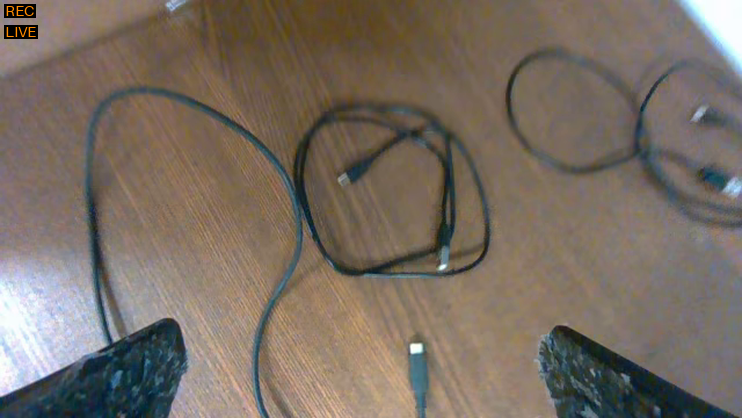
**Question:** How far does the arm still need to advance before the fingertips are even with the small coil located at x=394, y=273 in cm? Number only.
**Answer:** 15.5

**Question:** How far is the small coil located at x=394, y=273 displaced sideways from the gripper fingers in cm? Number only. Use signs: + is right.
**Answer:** 1.7

